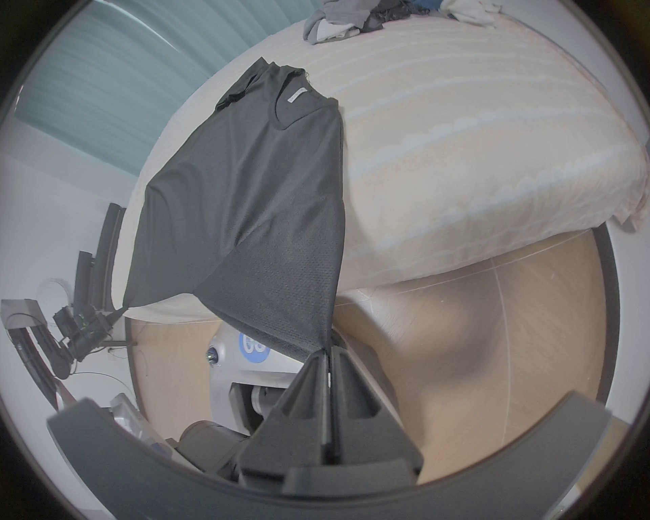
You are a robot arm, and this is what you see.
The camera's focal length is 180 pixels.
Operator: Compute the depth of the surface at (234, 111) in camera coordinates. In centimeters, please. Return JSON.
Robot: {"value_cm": 26.2}
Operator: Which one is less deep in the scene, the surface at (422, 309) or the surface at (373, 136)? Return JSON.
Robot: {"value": "surface at (373, 136)"}
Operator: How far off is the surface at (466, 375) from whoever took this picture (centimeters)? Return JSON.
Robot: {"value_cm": 37.0}
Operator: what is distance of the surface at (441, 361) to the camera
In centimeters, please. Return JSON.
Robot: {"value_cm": 41.1}
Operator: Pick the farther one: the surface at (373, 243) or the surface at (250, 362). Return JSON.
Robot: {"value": "surface at (250, 362)"}
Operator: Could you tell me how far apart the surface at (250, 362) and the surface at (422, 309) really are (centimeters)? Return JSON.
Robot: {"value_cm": 47.3}
